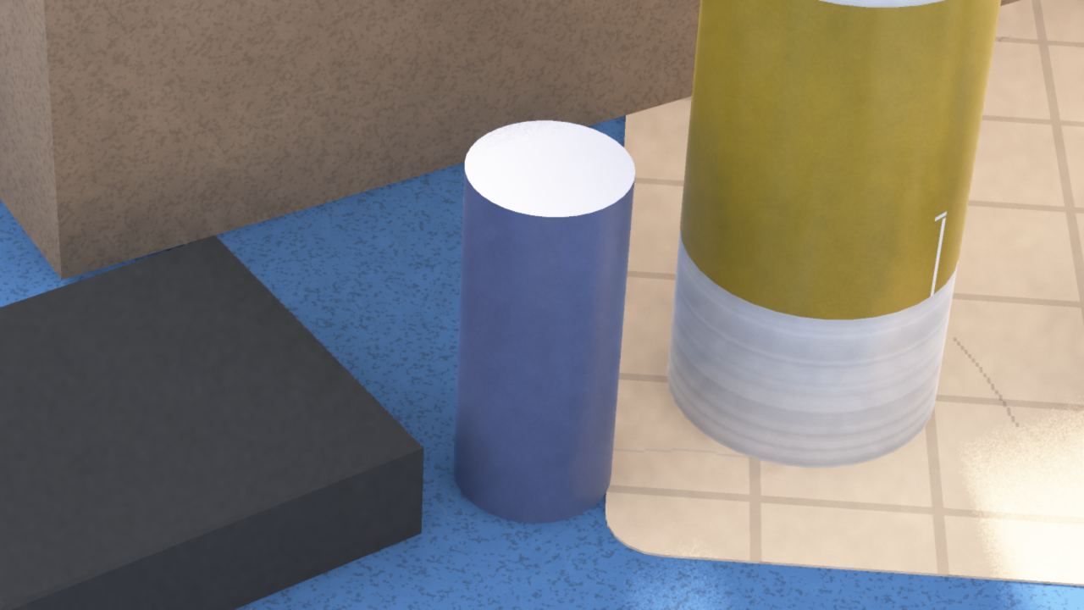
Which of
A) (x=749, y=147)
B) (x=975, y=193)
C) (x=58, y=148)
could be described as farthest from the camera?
(x=975, y=193)

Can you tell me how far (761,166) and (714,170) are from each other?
15 millimetres

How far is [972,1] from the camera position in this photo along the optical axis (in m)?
0.569

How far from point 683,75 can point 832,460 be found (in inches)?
5.76

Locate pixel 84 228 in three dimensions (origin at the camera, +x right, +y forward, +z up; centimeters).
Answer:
(-10.4, 66.6, 1.7)

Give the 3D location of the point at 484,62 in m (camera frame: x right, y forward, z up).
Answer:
(-0.014, 0.702, 0.058)

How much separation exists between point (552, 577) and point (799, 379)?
0.068 m

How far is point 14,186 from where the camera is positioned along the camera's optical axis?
0.682m

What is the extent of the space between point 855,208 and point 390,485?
0.358ft

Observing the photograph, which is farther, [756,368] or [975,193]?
[975,193]

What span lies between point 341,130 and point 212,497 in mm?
140

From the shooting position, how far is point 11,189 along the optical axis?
685 mm

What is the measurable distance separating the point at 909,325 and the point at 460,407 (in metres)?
0.096

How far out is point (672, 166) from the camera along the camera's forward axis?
0.719 m

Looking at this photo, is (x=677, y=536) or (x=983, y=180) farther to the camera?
(x=983, y=180)

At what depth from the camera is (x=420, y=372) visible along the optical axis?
0.650 meters

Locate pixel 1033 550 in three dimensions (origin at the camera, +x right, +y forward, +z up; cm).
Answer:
(10.3, 61.1, -5.1)

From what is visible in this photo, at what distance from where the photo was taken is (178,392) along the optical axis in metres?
0.602

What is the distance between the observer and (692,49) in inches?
28.99

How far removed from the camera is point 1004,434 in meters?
0.642

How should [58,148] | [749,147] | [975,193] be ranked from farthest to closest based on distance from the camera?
[975,193]
[58,148]
[749,147]

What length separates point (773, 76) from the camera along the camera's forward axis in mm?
576
